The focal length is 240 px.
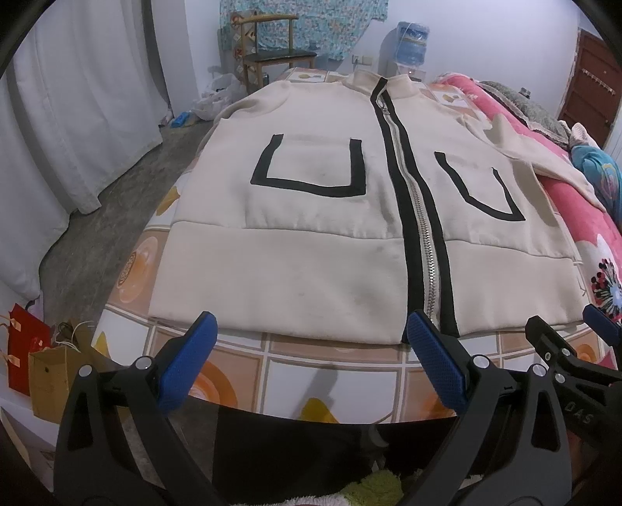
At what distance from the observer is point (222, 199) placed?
0.713 ft

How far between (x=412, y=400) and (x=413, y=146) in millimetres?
316

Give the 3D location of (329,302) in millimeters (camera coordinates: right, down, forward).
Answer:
(11, 39, 170)

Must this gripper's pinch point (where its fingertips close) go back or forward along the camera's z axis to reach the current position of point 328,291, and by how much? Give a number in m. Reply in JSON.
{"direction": "forward", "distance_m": 0.044}

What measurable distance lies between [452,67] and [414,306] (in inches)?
88.44

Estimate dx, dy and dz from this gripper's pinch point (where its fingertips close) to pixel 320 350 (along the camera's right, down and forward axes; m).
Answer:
(0.005, 0.037, 0.027)

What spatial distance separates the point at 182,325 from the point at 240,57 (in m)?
1.97

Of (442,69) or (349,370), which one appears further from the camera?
(442,69)

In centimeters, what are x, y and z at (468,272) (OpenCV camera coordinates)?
(13.6, 2.1, 17.7)

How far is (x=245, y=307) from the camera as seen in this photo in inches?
6.48

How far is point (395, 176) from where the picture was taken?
24.4 cm

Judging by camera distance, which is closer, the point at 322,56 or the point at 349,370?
the point at 349,370

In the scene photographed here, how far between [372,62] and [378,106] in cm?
178.5

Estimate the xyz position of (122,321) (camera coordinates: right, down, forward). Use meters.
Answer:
(-0.172, 0.066, 0.156)

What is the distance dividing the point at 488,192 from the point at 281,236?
0.27 metres

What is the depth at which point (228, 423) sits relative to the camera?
0.13 metres

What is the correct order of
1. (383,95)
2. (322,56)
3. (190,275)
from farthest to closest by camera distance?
(322,56) > (383,95) > (190,275)

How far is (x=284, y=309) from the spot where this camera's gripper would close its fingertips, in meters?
0.04

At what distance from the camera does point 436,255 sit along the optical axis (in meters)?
0.18

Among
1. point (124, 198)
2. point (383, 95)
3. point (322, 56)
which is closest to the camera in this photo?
point (383, 95)

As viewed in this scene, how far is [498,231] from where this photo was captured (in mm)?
208

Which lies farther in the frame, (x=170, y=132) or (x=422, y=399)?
(x=170, y=132)

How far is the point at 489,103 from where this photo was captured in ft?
1.51

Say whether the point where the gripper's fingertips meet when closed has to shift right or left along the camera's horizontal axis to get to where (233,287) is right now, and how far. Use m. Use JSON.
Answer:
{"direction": "left", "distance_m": 0.060}

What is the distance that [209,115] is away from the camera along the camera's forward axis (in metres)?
1.31

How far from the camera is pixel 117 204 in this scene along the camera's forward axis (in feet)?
2.93

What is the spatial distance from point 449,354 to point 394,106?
18.61 inches
